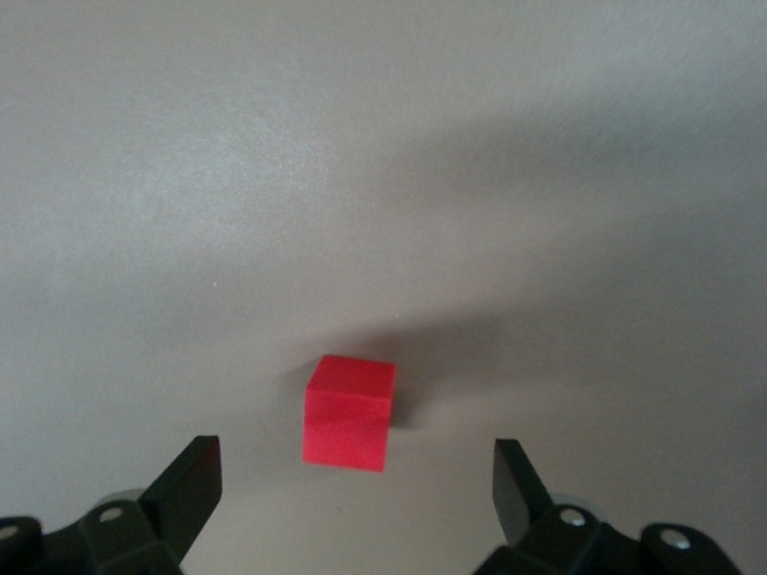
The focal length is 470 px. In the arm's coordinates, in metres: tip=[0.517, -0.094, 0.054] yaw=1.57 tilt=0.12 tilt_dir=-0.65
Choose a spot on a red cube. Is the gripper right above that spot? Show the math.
Red cube: pixel (350, 392)
Going straight down, the gripper lands at: (368, 426)
Gap right in the image ≈ -0.008 m
Gap up in the image ≈ 0.014 m
Image right, in the arm's axes = (cos(yaw), sin(yaw)) = (cos(1.57), sin(1.57)) = (0.001, 1.000)
Image up, in the arm's axes = (-sin(yaw), cos(yaw)) = (-1.000, 0.001)
Move = gap right * image right + gap up * image up = -0.008 * (0.001, 1.000) + 0.014 * (-1.000, 0.001) = (-0.014, -0.008) m
Goal = tip + move = (0.517, -0.094) + (-0.014, -0.008) = (0.503, -0.102) m
Distance to move = sqrt((-0.014)^2 + (-0.008)^2) = 0.016 m
Lined up (within 0.02 m)? 0.016 < 0.02, so yes
